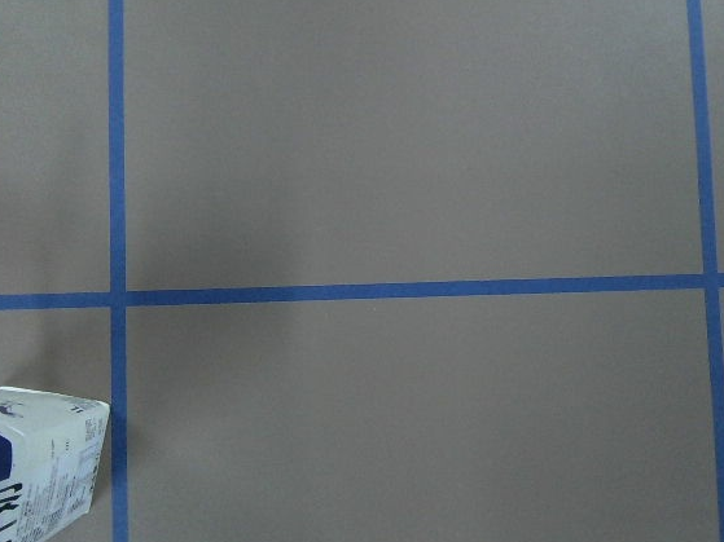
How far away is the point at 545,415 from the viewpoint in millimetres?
400

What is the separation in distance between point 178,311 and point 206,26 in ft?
0.64

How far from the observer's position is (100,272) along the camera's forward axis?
0.40m

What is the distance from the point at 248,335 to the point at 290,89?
169 millimetres

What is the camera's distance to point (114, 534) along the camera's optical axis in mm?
392

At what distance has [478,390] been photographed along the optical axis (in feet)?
1.31

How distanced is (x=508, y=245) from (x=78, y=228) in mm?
288

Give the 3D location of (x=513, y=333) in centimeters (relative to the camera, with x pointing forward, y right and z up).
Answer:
(40.4, 10.2, -4.2)

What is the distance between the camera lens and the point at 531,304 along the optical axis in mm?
405

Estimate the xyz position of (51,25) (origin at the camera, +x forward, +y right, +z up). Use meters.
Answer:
(0.416, -0.210, 0.167)

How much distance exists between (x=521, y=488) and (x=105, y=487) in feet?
0.90

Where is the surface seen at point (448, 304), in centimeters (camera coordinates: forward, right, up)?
(40.5, 5.9, -2.3)

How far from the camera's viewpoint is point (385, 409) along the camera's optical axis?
0.40 metres

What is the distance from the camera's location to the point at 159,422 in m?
0.40

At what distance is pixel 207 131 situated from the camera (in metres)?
0.41

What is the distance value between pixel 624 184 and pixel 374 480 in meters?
0.26

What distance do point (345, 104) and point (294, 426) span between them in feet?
0.72

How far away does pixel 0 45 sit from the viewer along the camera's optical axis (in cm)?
41.5
